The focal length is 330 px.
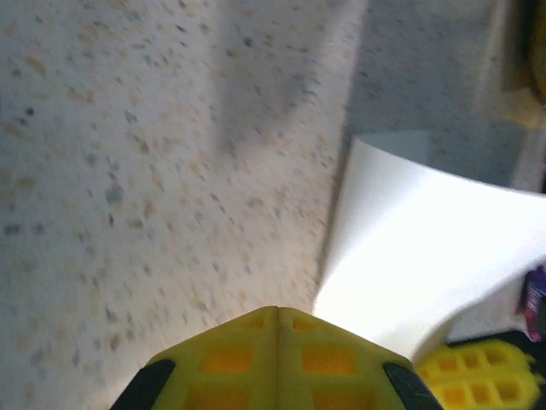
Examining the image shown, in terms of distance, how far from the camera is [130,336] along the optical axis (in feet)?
0.297

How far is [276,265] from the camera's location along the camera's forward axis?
0.121m

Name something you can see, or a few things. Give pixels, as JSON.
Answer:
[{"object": "sheet", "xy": [426, 248]}]

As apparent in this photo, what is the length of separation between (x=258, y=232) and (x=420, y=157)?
4.32 inches

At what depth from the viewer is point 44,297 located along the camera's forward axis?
0.078 meters

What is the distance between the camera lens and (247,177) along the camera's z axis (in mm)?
110

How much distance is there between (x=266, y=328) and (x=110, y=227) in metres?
0.047

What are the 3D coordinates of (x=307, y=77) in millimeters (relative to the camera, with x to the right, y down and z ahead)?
(13, -47, 123)

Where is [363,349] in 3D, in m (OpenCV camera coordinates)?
(0.018, 0.030, 0.068)

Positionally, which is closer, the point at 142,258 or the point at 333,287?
the point at 142,258

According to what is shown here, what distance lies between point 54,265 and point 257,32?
0.295 ft

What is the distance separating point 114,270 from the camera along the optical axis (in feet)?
0.285

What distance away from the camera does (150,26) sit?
0.287ft

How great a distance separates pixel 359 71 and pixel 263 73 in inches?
2.03

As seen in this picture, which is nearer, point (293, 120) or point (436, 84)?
point (293, 120)

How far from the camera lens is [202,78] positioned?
9.8cm

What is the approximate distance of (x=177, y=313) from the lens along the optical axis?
0.099 m

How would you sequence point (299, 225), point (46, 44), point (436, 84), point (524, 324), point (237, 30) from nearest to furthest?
point (46, 44) < point (237, 30) < point (299, 225) < point (436, 84) < point (524, 324)
